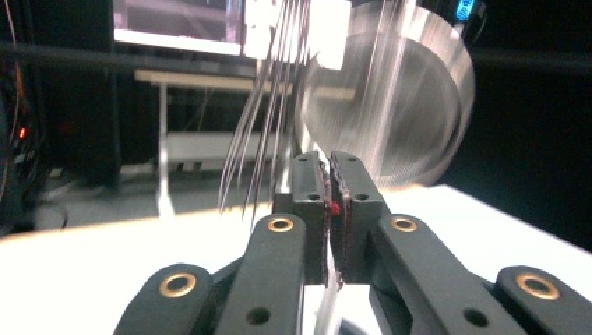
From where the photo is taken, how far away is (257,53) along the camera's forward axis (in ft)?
5.194

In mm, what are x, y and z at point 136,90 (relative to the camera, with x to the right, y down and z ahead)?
(-916, -448, 1741)

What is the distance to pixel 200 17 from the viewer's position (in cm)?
139.8

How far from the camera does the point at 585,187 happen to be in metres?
1.045

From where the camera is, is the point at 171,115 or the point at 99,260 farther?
the point at 171,115

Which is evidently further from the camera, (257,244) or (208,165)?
(208,165)

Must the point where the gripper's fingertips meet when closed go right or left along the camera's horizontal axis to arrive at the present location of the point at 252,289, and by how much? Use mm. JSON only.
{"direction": "left", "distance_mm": 18}

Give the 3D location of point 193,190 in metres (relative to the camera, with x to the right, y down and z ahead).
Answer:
(-0.612, 0.140, 1.828)

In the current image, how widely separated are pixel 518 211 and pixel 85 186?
215.9 cm

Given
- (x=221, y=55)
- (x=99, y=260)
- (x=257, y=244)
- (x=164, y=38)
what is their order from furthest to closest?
(x=221, y=55) > (x=164, y=38) > (x=99, y=260) > (x=257, y=244)

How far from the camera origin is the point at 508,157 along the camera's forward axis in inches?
48.61

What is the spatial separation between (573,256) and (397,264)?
62.5 centimetres

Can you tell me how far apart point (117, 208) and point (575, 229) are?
1975 mm

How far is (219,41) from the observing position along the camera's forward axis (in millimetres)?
1474

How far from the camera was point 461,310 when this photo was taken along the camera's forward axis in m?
0.047

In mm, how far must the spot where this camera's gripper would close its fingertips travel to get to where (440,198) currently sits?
603

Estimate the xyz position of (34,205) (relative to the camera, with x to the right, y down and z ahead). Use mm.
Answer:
(-1191, 177, 1372)

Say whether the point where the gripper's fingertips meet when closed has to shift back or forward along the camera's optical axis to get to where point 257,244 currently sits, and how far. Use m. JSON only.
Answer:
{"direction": "back", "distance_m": 0.048}

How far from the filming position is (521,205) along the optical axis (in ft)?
3.978

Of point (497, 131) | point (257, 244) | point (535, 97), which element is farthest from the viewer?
point (497, 131)

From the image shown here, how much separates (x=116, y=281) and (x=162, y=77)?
81.6 cm

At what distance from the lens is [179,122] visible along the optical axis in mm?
1750

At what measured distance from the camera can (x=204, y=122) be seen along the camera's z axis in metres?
1.813

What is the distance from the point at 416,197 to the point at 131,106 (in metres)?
1.713

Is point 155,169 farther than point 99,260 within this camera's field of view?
Yes

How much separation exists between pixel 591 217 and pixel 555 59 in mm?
559

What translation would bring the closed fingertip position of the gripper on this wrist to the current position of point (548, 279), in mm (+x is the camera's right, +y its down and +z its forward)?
(35, 14, -58)
